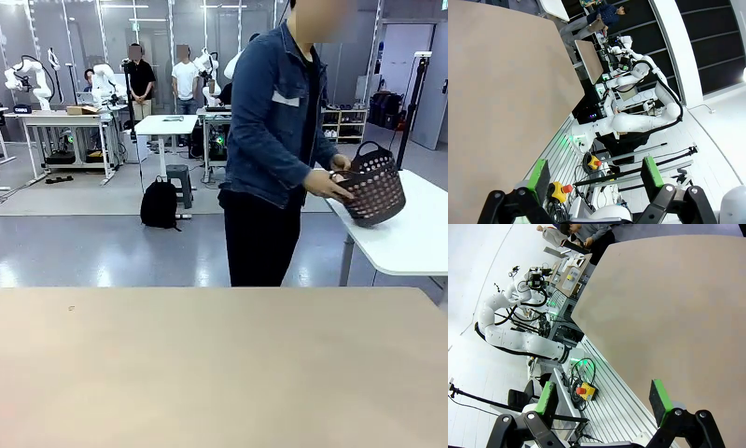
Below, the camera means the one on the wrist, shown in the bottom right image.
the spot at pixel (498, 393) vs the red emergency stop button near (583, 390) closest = red emergency stop button near (583, 390)
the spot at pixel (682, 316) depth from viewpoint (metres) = 0.44
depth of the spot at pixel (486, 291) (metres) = 3.02
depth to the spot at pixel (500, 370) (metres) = 3.27
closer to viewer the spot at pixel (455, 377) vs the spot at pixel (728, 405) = spot at pixel (728, 405)
